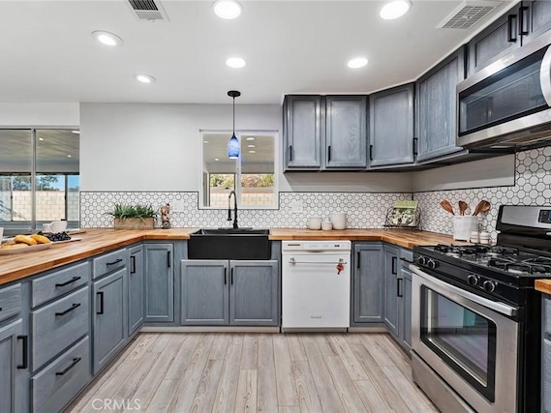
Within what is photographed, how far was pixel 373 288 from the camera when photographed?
2.72 m

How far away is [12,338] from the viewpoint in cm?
120

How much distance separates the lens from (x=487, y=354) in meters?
1.39

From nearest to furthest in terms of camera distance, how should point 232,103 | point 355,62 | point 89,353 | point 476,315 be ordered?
point 476,315, point 89,353, point 355,62, point 232,103

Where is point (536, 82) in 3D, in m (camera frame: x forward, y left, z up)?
(1.40, -1.22, 0.58)

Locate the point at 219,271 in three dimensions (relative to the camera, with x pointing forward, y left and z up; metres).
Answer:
(2.66, 0.52, -0.60)

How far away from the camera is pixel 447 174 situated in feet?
9.24

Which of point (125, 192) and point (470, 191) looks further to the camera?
point (125, 192)

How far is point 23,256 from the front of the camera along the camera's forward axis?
152cm

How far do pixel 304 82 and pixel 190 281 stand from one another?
7.13 ft

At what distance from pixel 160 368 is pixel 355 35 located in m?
2.76

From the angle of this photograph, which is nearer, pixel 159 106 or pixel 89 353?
pixel 89 353

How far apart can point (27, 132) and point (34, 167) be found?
1.42 feet

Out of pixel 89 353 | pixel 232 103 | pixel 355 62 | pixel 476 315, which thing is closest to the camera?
pixel 476 315

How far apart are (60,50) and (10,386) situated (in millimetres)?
2220

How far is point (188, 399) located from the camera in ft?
5.82

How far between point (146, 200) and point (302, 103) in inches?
81.6

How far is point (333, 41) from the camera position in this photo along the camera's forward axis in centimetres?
207

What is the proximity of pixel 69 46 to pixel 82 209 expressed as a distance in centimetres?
184

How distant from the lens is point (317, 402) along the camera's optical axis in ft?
5.85

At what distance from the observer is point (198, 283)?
2.66m

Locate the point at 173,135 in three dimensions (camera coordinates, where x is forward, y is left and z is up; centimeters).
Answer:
(333, 119, 83)

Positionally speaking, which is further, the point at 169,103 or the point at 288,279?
the point at 169,103
